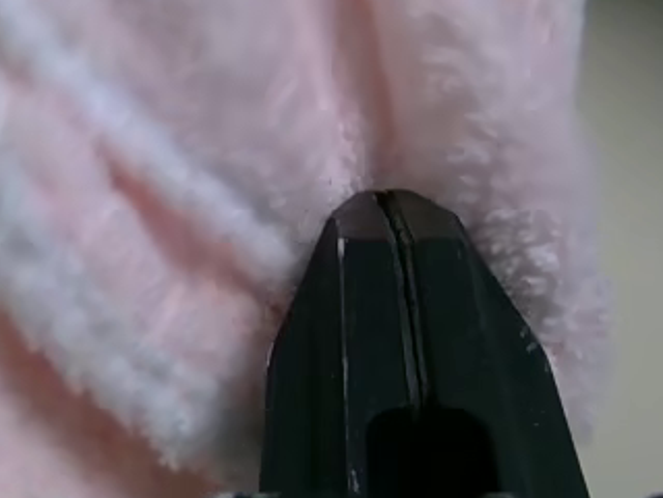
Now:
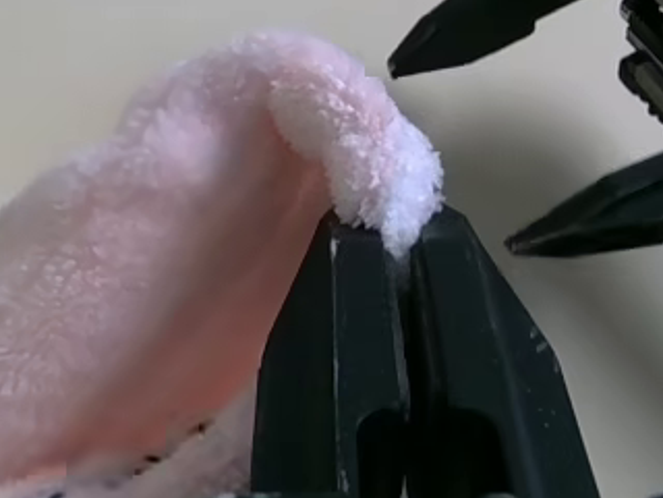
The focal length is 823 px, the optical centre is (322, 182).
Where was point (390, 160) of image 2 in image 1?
moved
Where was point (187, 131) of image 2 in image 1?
moved
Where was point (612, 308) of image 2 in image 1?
out of view
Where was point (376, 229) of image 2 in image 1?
moved
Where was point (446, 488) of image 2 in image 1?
on the gripper
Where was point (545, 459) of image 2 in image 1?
on the gripper
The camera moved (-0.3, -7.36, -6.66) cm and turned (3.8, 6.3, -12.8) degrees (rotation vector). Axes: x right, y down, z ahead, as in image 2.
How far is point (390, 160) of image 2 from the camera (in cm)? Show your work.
In image 1: it moved, so can't triangulate
Depth: about 12.1 cm
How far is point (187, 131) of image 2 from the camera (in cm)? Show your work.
In image 1: it moved, so can't triangulate
Depth: about 14.0 cm
